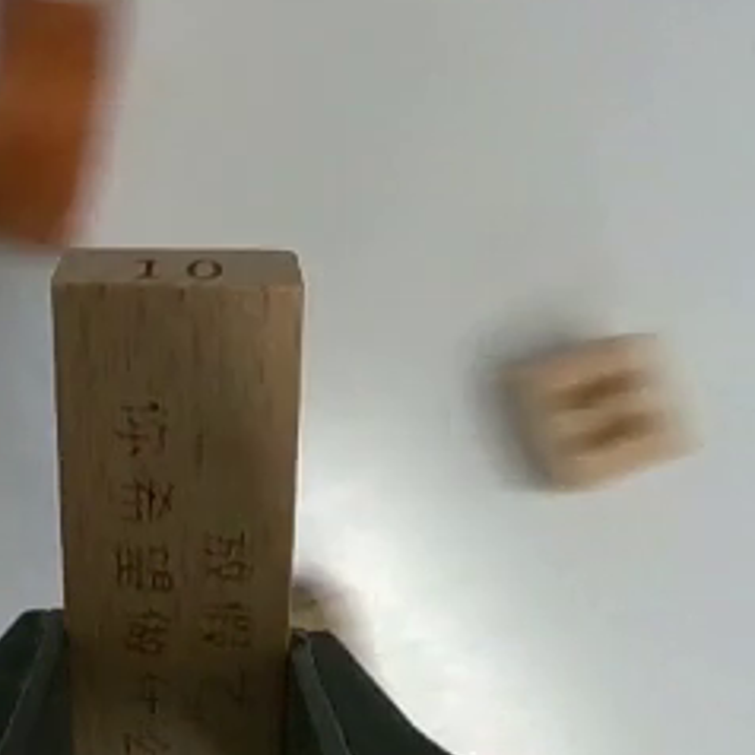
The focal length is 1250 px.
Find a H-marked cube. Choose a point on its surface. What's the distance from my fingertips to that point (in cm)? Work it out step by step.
Where the fingertips would meet: pixel (171, 657), depth ~ 14.9 cm
H-marked cube: pixel (597, 420), depth ~ 29.5 cm
Forward = object depth - fingertip depth = 29.5 - 14.9 = 14.6 cm
Right of the fingertips ~ 9.8 cm
Down from the fingertips ~ -3.5 cm
Total distance = sqrt(forward**2 + right**2 + down**2) = sqrt(14.6**2 + 9.8**2 + (-3.5)**2) = 17.9 cm
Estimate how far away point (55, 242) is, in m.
0.284
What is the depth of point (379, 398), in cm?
31.0
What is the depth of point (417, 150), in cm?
30.7
